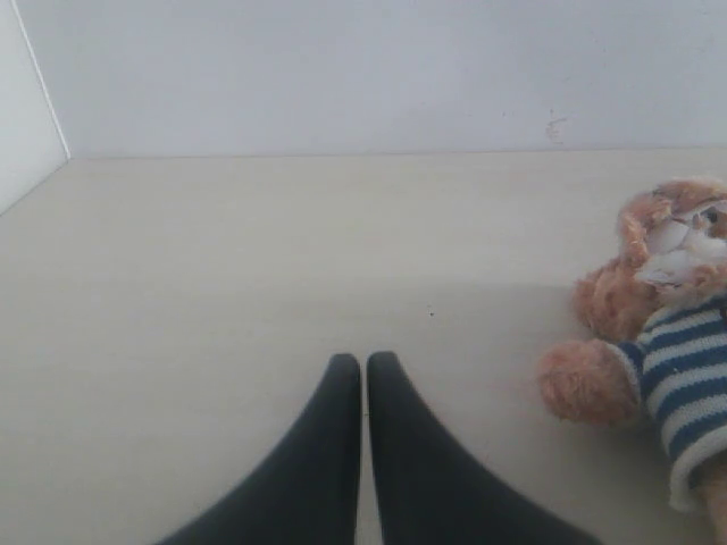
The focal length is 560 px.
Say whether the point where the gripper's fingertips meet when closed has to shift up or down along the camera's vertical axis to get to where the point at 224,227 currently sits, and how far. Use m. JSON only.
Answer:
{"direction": "up", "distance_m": 0.051}

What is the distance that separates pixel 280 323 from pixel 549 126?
1.340ft

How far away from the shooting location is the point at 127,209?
591 millimetres

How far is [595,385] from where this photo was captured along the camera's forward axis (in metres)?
0.283

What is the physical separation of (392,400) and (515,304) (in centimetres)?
35.5

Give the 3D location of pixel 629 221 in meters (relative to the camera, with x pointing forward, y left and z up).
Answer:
(0.353, -0.168, 0.016)

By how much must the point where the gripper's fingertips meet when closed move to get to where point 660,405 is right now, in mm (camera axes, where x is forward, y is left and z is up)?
(157, -145, -46)

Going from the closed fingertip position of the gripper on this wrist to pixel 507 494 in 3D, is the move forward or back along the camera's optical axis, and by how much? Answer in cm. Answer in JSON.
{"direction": "back", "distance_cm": 5.3}

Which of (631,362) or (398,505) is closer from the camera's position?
(398,505)

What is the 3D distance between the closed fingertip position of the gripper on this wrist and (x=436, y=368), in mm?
265

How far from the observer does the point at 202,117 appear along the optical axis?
65.9 centimetres

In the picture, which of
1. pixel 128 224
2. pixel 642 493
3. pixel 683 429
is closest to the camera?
pixel 683 429

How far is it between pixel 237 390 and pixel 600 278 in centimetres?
25.1

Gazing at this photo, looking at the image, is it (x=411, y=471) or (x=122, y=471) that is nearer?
(x=411, y=471)

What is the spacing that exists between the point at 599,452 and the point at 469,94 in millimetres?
426

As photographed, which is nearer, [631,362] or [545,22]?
[631,362]

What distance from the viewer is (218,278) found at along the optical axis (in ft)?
1.561

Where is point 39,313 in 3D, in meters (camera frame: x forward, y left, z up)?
(0.445, 0.254, -0.053)

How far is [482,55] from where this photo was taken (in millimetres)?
604

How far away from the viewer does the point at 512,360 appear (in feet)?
1.244

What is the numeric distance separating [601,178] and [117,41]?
542 mm

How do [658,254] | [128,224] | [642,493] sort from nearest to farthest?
[642,493] < [658,254] < [128,224]

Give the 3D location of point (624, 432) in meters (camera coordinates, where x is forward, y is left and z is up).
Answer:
(0.327, -0.152, -0.107)

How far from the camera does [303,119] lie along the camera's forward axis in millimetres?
656

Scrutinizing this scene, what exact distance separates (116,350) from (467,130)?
17.50 inches

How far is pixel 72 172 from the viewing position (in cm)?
67.6

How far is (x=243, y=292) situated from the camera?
457mm
